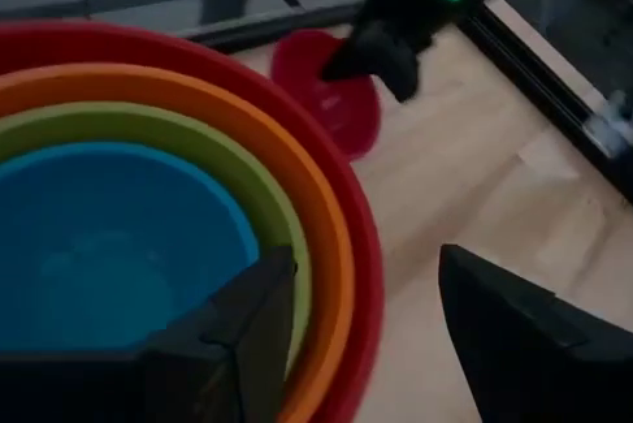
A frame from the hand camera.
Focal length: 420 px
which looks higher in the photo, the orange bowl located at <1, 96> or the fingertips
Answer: the orange bowl located at <1, 96>
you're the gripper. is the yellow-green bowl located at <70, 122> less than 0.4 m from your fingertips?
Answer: yes
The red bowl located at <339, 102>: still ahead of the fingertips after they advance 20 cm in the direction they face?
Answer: yes
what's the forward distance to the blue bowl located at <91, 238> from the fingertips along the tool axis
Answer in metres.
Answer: ~0.115 m
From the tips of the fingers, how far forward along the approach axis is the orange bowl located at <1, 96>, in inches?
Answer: ~4.5 in
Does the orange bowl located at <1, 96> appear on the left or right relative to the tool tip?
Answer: left
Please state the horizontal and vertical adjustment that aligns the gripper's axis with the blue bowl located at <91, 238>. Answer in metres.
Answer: 0.148 m left, then 0.049 m down
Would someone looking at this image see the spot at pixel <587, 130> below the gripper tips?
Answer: no
